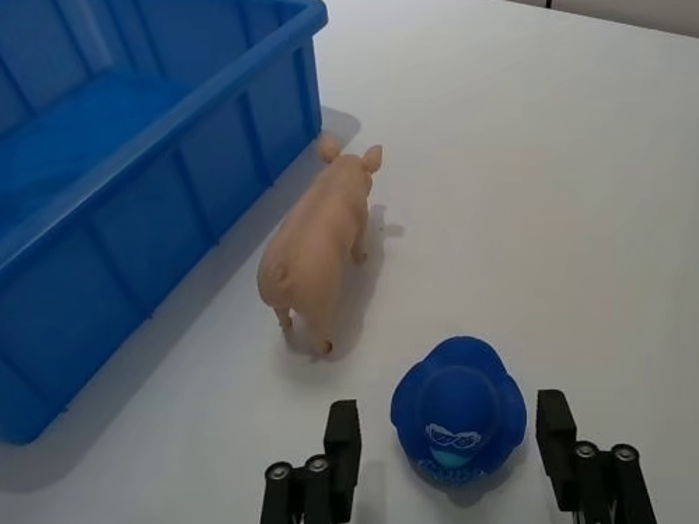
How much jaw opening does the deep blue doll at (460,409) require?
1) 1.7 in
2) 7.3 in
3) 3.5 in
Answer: 1)
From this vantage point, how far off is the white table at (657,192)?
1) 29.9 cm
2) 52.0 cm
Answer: 1)
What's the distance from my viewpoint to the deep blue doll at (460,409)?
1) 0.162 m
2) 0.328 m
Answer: 1)
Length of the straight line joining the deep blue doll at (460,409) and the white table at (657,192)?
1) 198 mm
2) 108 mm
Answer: 1)
